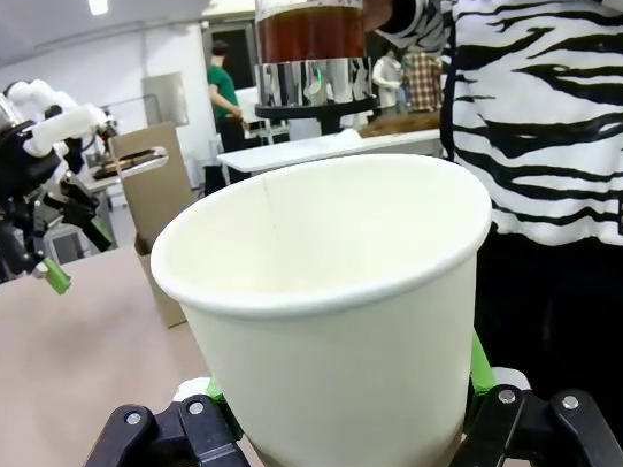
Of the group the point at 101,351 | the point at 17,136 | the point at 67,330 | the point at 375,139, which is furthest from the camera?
the point at 375,139

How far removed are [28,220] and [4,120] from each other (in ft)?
0.343

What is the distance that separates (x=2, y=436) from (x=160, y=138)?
0.381m

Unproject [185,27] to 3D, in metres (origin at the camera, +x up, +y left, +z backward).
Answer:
(3.104, 1.923, -5.602)

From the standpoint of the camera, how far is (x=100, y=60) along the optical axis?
5.193 metres

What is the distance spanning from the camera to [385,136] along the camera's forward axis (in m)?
1.838

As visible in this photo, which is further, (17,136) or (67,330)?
(67,330)

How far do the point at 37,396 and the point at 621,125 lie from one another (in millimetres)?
576

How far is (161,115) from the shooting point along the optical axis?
5700 millimetres

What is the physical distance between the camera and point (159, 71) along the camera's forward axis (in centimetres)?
559.8

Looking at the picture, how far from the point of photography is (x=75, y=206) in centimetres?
42.7

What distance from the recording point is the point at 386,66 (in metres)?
5.197

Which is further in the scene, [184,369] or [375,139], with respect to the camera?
[375,139]

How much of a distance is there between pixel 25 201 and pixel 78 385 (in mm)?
195

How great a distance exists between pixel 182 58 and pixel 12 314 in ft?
19.697

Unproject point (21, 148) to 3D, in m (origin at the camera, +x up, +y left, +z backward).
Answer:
(0.081, 0.284, -0.333)

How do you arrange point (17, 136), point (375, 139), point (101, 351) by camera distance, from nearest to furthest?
point (17, 136) < point (101, 351) < point (375, 139)

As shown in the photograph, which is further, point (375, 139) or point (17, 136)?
point (375, 139)

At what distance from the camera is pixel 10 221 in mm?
339

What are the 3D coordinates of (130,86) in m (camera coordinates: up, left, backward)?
(2.127, 2.656, -5.467)

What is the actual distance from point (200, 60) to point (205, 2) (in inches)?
41.28

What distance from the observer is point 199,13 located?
5.343m

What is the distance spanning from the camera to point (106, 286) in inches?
23.90
